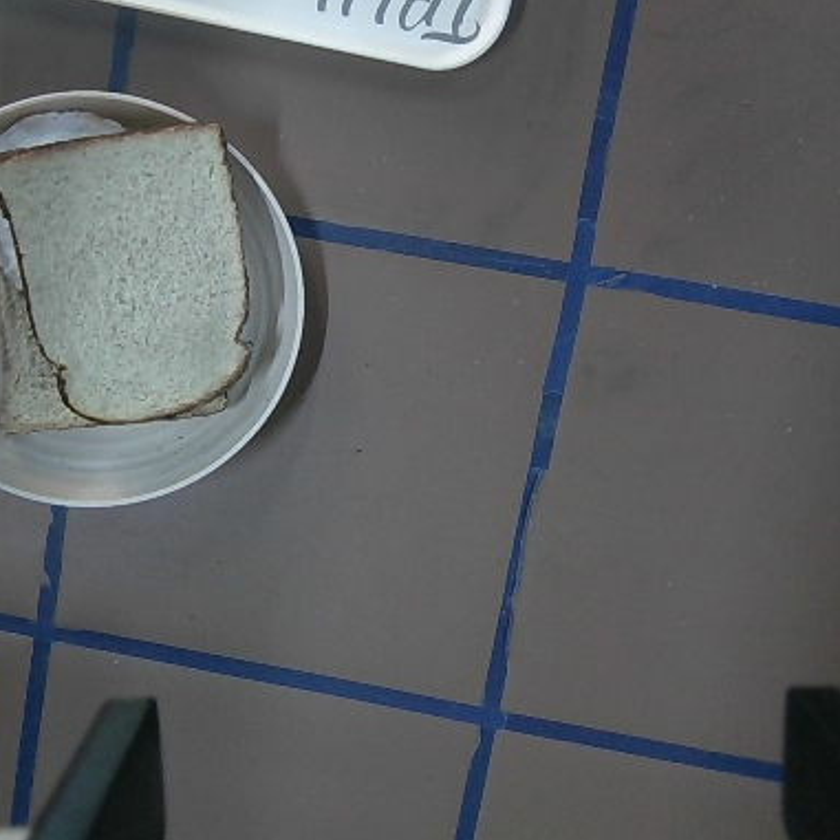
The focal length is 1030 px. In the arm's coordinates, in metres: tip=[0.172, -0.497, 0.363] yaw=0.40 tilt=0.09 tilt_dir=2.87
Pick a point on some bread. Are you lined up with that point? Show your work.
Bread: at (124, 307)
Spot straight below the gripper: (468, 419)
Error right in the picture ≈ -0.164 m
Error up in the picture ≈ 0.062 m
Picture right, in the arm's axes = (cos(yaw), sin(yaw)) = (cos(0.40), sin(0.40)) = (0.921, 0.389)
Picture up, in the arm's axes = (-sin(yaw), cos(yaw)) = (-0.389, 0.921)
Move = error right * picture right + error up * picture up = -0.164 * (0.921, 0.389) + 0.062 * (-0.389, 0.921) = (-0.175, -0.007) m
Target = tip + move = (0.172, -0.497) + (-0.175, -0.007) = (-0.003, -0.504) m
Length of the move = sqrt((-0.175)^2 + (-0.007)^2) = 0.175 m
Lined up (within 0.02 m)? 0.175 >= 0.02, so no
